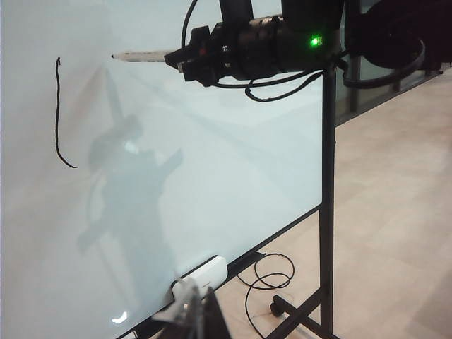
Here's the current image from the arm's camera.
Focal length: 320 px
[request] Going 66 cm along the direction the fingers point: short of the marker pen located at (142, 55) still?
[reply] nope
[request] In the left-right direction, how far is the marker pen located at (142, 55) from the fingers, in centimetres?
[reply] It comes to 11.5 cm left.
